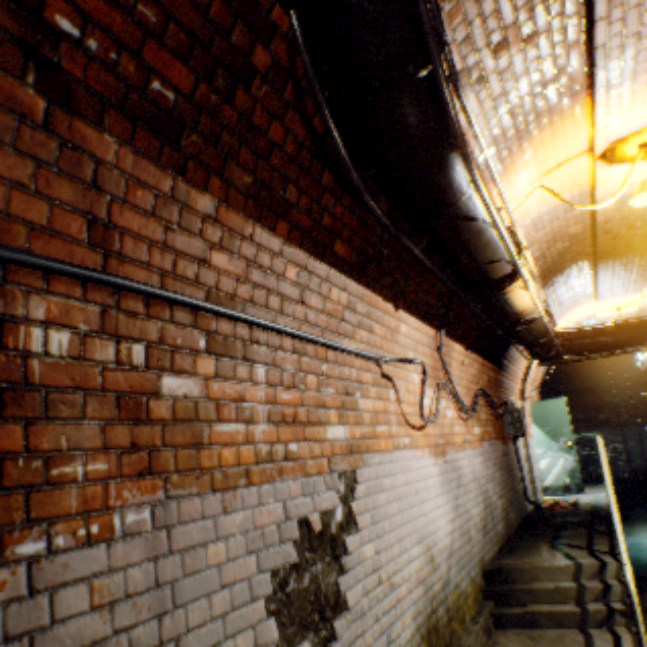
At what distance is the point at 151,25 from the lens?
216 centimetres

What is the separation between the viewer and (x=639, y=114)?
5.46 meters

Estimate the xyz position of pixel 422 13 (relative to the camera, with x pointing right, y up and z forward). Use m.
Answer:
(0.37, 1.19, 2.60)

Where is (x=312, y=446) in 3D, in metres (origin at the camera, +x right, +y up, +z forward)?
(-0.07, -0.68, 3.52)

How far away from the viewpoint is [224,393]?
274cm

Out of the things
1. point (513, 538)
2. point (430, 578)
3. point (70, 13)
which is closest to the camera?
point (70, 13)

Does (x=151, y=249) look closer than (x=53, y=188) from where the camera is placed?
No

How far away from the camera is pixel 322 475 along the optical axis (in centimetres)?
358

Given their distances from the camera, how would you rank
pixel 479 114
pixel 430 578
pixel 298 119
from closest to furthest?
pixel 298 119 < pixel 479 114 < pixel 430 578

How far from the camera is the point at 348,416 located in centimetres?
412

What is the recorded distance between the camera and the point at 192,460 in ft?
8.00

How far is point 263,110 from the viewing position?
286cm

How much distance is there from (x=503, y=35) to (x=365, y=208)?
1.30 m

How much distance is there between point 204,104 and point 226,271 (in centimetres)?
69

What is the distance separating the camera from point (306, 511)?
327 centimetres

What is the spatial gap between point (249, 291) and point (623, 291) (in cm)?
1113

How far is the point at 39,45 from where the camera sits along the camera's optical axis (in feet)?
5.92

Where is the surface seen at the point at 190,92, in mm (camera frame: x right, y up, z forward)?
(-501, 849, 2420)

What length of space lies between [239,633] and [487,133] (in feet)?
12.8

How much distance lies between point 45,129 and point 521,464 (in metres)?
11.1

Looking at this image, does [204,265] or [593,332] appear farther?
[593,332]

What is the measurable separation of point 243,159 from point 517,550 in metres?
6.92

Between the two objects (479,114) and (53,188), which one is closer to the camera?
(53,188)
